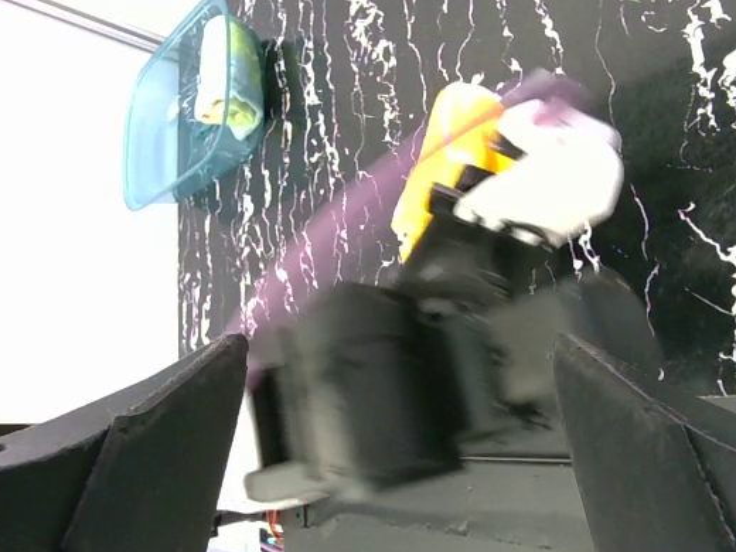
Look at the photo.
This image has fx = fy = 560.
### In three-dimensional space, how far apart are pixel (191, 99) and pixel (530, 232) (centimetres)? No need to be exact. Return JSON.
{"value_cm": 83}

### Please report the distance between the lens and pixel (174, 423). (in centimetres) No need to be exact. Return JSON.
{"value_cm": 11}

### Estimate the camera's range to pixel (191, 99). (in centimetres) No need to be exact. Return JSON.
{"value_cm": 96}

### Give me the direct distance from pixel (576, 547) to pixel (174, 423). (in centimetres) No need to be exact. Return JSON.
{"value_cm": 37}

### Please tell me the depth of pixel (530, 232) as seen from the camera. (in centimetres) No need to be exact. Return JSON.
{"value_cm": 29}

